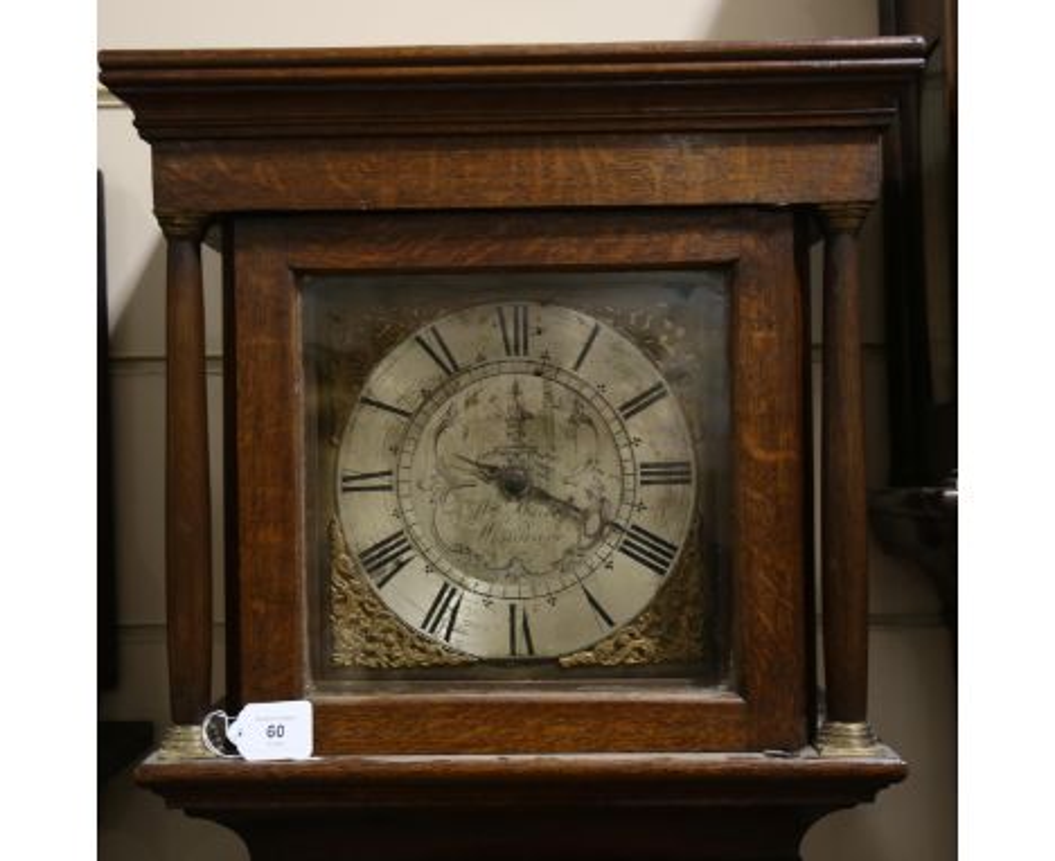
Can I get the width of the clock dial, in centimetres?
roughly 20.4cm
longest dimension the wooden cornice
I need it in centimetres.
roughly 44.6cm
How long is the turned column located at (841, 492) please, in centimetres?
roughly 30.7cm
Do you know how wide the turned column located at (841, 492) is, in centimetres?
roughly 2.3cm
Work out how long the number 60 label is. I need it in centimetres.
roughly 4.5cm
